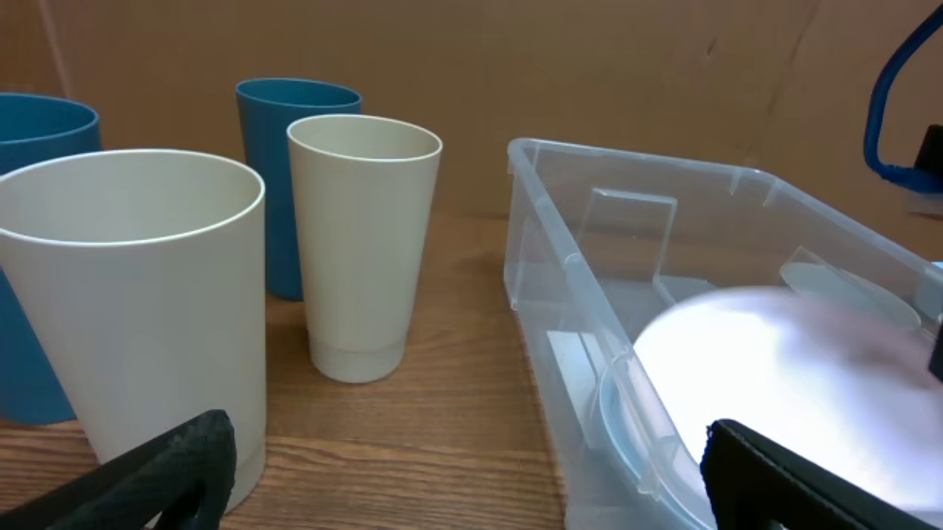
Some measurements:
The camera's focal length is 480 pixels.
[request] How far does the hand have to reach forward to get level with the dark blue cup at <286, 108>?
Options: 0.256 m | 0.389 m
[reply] 0.256 m
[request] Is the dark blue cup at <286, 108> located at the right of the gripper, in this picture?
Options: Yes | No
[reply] No
